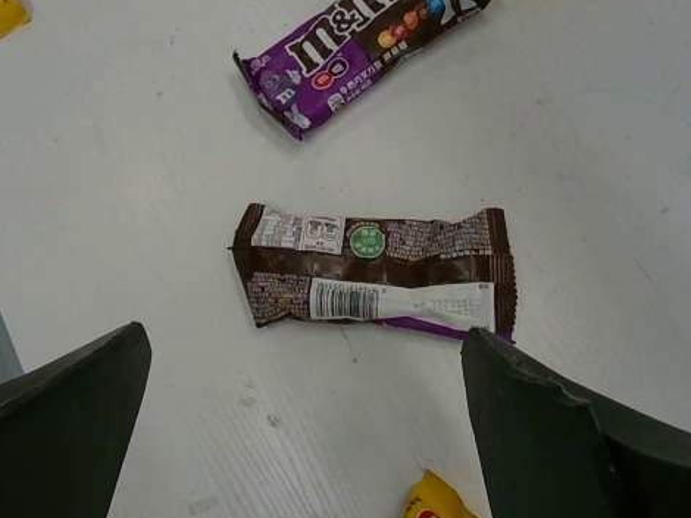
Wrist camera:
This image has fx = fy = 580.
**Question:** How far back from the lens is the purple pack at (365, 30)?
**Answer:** about 11.4 in

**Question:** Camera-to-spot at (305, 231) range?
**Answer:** about 10.6 in

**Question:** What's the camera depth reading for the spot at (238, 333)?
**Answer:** about 11.1 in

